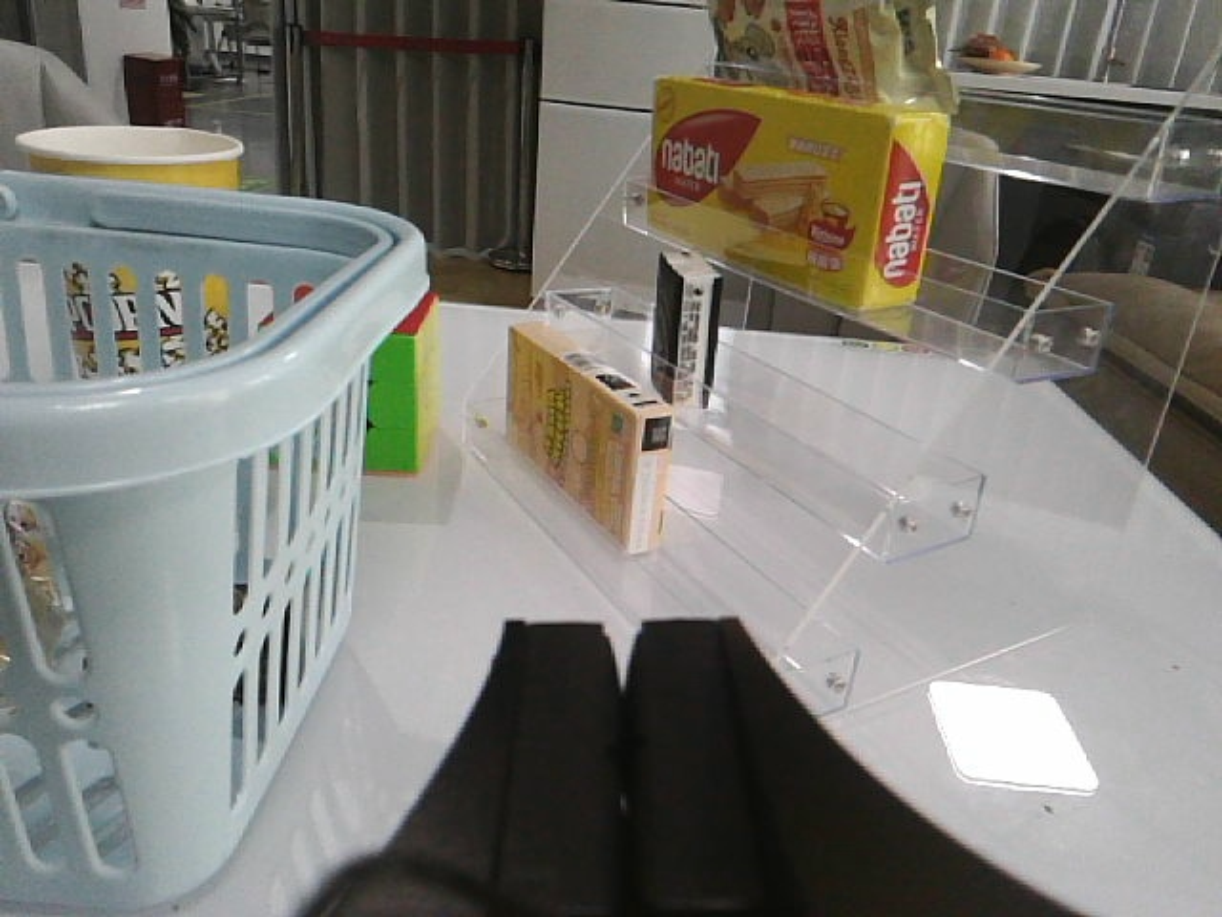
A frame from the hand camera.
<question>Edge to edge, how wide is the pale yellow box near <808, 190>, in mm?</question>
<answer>92 mm</answer>
